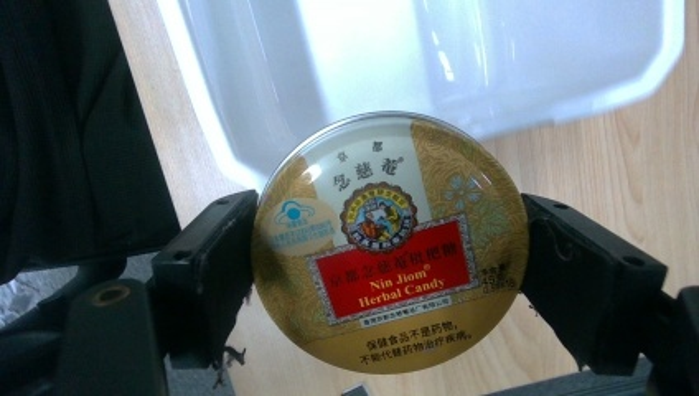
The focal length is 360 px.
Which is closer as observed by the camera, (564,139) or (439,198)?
(439,198)

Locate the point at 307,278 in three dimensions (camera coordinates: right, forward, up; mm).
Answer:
(-10, 87, -20)

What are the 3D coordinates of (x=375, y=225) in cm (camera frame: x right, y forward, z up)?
(0.6, 8.3, -0.6)

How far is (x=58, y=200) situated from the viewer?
282 millimetres

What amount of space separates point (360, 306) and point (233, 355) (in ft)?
0.771

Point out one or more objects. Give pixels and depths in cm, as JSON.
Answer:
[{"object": "round gold candy tin", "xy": [391, 243], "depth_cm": 8.4}]

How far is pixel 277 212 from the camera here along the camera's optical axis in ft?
0.274

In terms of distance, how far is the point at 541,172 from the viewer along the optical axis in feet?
0.895

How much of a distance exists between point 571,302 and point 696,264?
32.8cm

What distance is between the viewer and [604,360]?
0.234 ft

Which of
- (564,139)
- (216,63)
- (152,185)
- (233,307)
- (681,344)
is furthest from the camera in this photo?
(152,185)

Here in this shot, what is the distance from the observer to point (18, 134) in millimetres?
252

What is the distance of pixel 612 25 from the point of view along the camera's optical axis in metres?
0.255

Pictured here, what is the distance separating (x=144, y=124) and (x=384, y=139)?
0.266 meters

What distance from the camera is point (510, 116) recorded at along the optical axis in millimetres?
263

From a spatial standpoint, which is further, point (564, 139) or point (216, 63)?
point (564, 139)

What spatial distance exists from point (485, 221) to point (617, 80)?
261mm

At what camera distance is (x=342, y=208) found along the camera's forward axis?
0.082 metres
